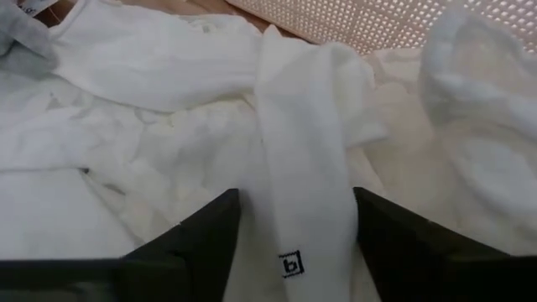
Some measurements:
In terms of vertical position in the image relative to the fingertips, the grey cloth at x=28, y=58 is further up.
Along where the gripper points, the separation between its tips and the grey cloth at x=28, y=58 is 6 centimeters.
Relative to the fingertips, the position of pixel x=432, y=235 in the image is lower.
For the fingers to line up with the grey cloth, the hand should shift 15 centimeters left.
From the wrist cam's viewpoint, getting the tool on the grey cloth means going up.
